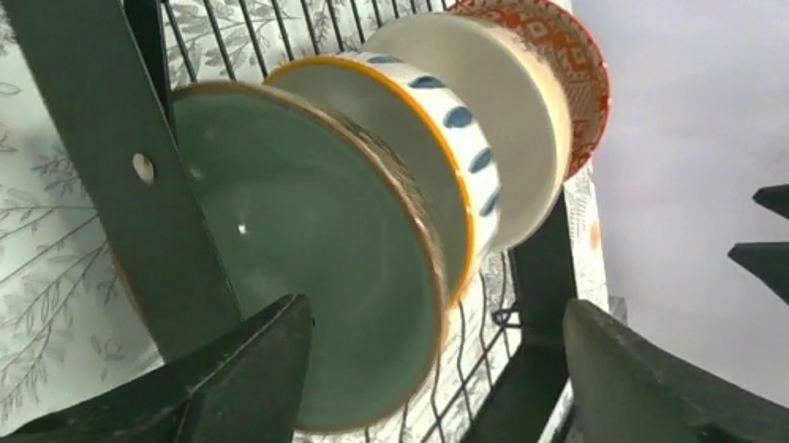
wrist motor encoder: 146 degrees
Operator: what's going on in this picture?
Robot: several bowls or dishes are standing on their sides in a dark metal rack, with dark gripper fingers in the foreground.
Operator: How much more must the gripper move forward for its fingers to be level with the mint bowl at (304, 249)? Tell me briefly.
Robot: Still 34 millimetres.
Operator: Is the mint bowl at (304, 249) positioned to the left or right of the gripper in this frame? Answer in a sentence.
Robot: That's left.
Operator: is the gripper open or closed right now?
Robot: it's open
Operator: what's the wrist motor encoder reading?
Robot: 146 degrees
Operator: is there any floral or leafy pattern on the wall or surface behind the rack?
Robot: yes, a leafy one
